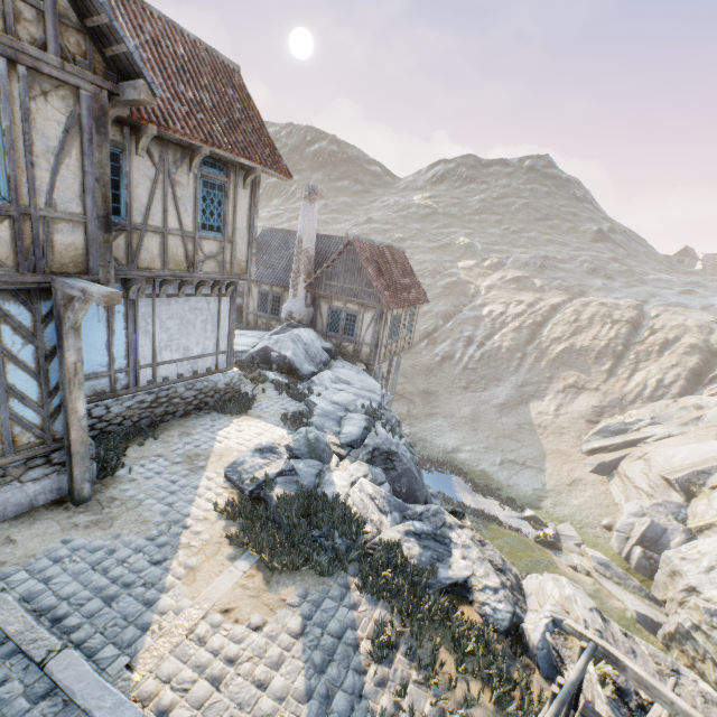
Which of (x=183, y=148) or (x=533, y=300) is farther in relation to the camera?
(x=533, y=300)

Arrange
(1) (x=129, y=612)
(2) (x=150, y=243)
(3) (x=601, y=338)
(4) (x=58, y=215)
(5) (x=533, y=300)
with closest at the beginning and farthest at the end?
1. (1) (x=129, y=612)
2. (4) (x=58, y=215)
3. (2) (x=150, y=243)
4. (3) (x=601, y=338)
5. (5) (x=533, y=300)

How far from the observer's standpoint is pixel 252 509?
22.7 feet

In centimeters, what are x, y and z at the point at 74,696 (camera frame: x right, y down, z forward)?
(-310, 369, 392)

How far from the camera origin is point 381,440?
10031 mm

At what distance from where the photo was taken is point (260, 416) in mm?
11055

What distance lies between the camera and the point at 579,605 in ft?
17.3

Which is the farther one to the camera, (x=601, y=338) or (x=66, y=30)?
(x=601, y=338)

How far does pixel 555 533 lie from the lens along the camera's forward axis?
21.7 metres

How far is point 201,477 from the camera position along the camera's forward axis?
784 centimetres

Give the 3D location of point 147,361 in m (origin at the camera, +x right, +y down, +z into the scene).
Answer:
(-5.41, 0.07, 9.19)

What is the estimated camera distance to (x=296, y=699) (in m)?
4.23

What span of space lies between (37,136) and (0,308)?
2.55 m

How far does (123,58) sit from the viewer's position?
17.8ft

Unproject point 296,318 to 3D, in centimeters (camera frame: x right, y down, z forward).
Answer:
(-321, -205, 1850)

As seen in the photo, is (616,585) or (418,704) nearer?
(418,704)

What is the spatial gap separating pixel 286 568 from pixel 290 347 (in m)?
9.72

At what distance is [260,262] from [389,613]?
1925 cm

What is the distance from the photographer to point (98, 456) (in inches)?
311

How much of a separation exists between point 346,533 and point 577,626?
3.81 m

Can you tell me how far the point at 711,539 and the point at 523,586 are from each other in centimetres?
1904

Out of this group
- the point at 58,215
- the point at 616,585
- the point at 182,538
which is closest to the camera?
the point at 58,215

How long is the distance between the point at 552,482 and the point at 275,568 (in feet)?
88.3
